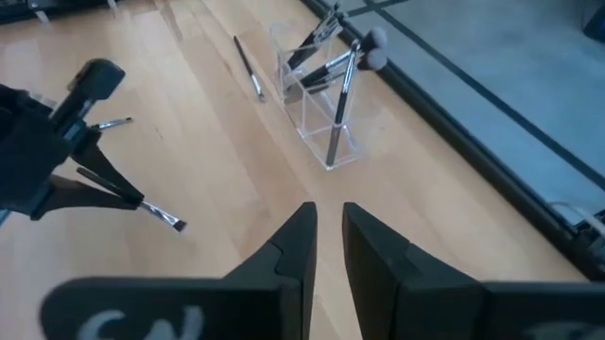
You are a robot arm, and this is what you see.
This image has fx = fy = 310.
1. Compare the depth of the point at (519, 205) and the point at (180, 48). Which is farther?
The point at (180, 48)
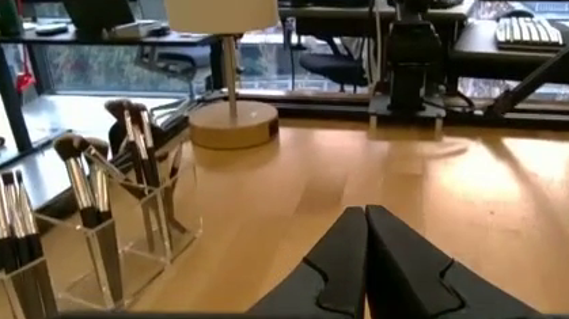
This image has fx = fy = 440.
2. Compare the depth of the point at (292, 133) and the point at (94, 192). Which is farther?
The point at (292, 133)
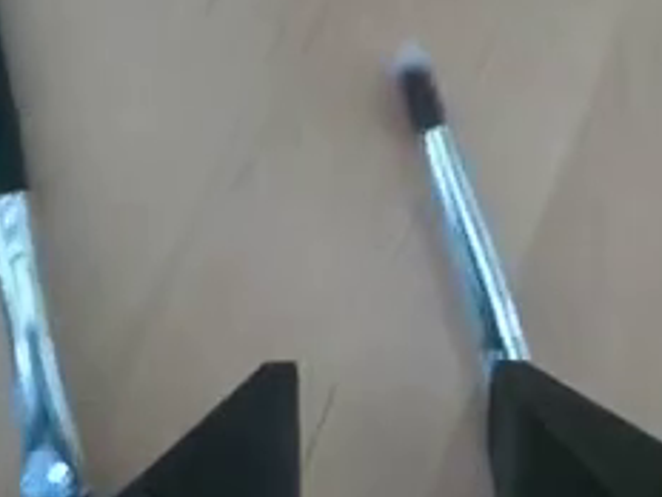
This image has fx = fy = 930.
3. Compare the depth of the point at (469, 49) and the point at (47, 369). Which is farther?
The point at (469, 49)
